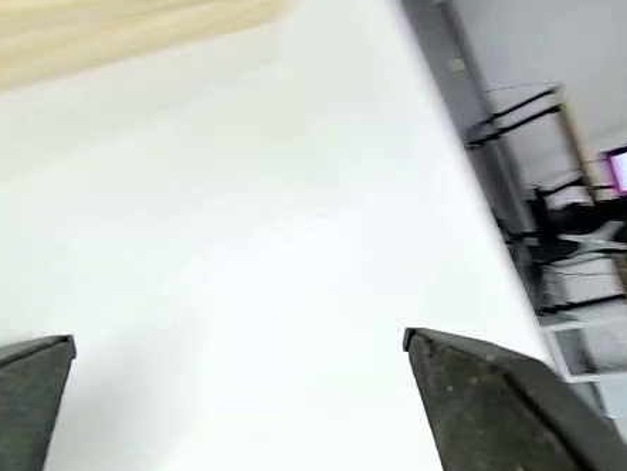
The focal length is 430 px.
I want to know how far the spot at pixel x=46, y=75 is from the camera. I need it in m.
Answer:
About 0.116 m
Tell me the distance from the viewpoint to the spot at pixel x=129, y=446. I need it in m.
Answer:
About 0.096 m
what depth is the spot at pixel x=491, y=380 at
I need it in m.
Answer:
About 0.070 m
What's the distance from my viewpoint to the spot at pixel x=464, y=424? I need it in m.
Answer:
About 0.076 m
How far does the spot at pixel x=439, y=407 lie from the point of view of this shot? I need it in m.
Answer:
About 0.087 m
Kindly provide the distance between the spot at pixel x=464, y=424 and the spot at pixel x=129, y=446. I need it in m.
Answer:
About 0.077 m
What's the spatial distance between the spot at pixel x=491, y=380 and the spot at pixel x=517, y=378? I need it in m.
Answer:
About 0.004 m
